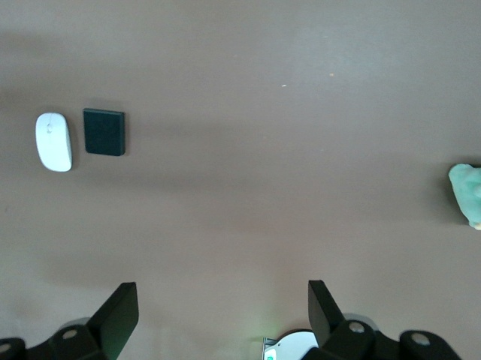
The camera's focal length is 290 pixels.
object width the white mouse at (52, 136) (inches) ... 2.4
